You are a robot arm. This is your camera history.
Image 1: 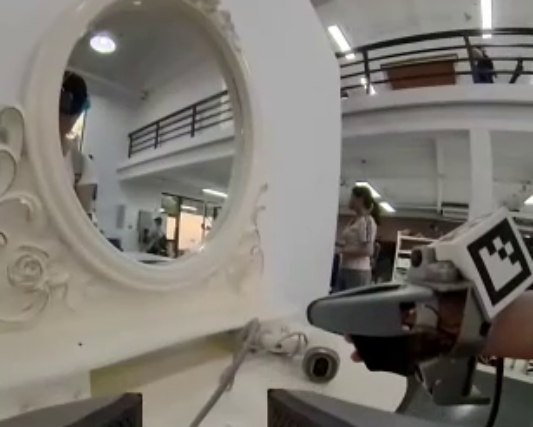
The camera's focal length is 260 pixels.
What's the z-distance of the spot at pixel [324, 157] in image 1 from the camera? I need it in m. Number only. 1.181
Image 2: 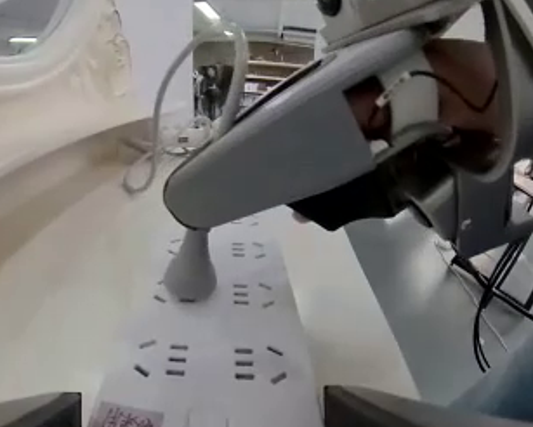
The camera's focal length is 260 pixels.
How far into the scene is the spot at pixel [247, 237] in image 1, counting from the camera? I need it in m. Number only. 0.687
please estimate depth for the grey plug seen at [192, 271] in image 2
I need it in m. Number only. 0.116
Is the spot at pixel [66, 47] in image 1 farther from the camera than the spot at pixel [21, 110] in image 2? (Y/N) Y
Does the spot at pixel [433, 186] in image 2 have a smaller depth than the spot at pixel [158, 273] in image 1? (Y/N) Y
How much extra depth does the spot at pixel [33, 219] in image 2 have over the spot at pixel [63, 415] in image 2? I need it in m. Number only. 0.172
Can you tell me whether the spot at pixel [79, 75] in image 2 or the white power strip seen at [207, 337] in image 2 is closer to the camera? white power strip seen at [207, 337] in image 2
